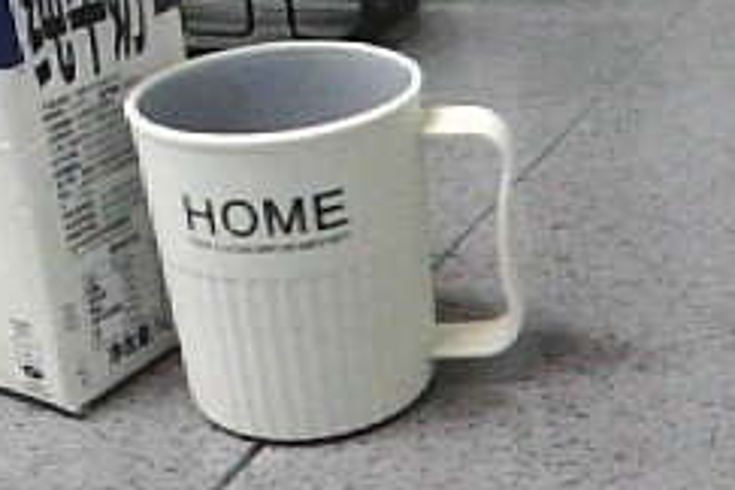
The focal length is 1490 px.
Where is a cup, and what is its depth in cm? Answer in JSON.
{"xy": [282, 164], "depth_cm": 38.7}
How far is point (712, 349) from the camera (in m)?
0.465
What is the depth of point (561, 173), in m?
0.595
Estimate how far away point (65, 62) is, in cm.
41.3
